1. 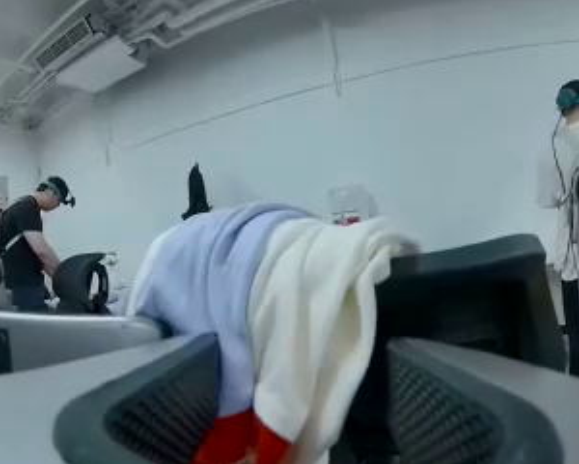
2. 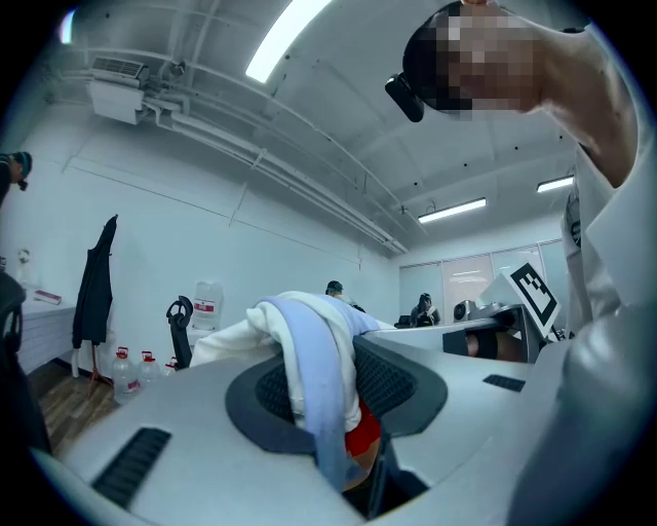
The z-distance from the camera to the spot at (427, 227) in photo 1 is 1.83 m.
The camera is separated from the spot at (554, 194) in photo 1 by 0.98 m.
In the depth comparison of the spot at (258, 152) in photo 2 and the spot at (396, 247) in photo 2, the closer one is the spot at (258, 152) in photo 2.
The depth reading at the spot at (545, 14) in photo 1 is 1.31 m.
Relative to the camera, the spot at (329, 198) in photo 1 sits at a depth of 1.85 m.
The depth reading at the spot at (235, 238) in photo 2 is 1.65 m.
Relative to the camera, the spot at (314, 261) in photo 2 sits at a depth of 2.38 m.
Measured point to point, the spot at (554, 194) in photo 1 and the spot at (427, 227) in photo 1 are 0.89 m apart.
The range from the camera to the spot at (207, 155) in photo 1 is 2.37 m.
